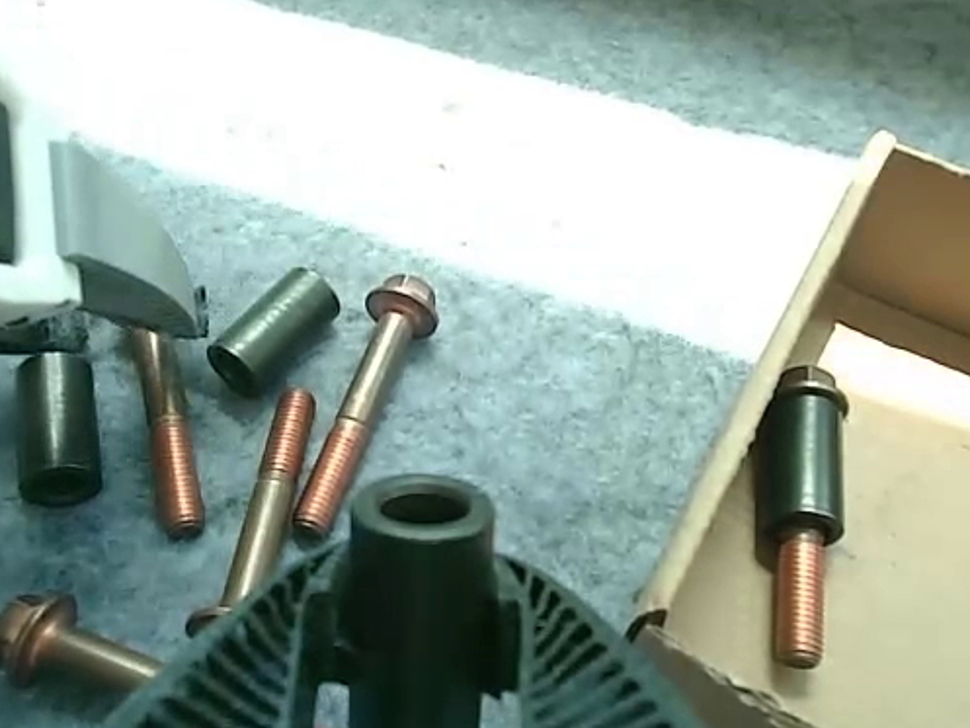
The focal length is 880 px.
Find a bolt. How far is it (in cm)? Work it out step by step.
Pixel: (401, 305)
Edge pixels: (329, 531), (413, 277)
Apparent span = sqrt((413 - 329)^2 + (531 - 277)^2) = 268 px
Physical span ≈ 7.1 cm
Depth = focal length * physical span / apparent span = 880 * 7.1 / 268 = 23.3 cm
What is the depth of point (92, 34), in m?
0.315
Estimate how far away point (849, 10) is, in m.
0.354
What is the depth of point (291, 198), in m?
0.273
